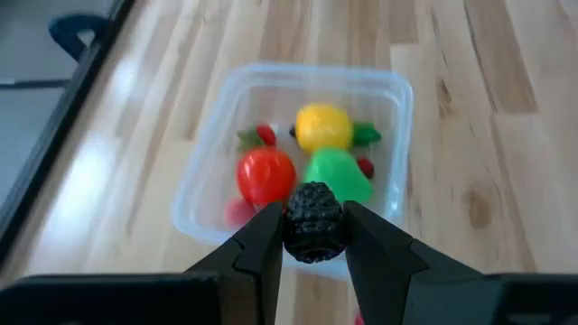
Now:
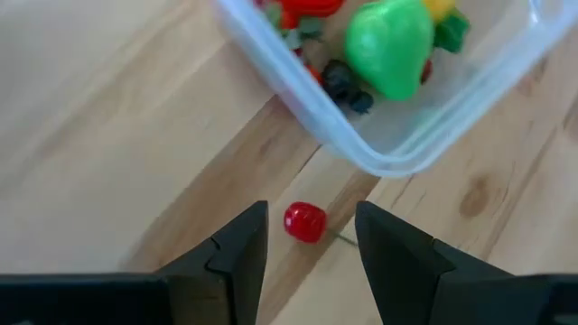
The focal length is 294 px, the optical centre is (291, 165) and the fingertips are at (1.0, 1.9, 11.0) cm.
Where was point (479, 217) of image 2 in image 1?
[492, 222]
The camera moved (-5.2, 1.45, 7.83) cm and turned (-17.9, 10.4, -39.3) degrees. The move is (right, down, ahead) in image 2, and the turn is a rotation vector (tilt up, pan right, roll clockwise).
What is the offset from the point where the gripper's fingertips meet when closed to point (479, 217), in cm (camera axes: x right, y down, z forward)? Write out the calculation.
Same point in image 1: (492, 222)
Lens distortion: small
With the camera's turn undone = (492, 222) rotated by (17.9, -10.4, 39.3) degrees = (375, 217)
Parallax in x = 375 − 479 = -104 px
Pixels from centre = 375 − 291 = 84 px
Depth = (focal length × move right − pixels from centre × move ahead) ÷ parallax = (294 × (-5.2) − 84 × 7.83) ÷ (-104) = (-1528.8 − 657.72) ÷ (-104) = -2186.52 ÷ (-104) = 21.0 cm
Right of the camera ≈ 13.6 cm
Down from the camera ≈ 3.8 cm
From the fingertips = (right, down, depth) − fingertips = (13.6, 3.8, 21.0) − (1.0, 1.9, 11.0) = (12.6, 1.9, 10.0) cm
Between the fingers? no
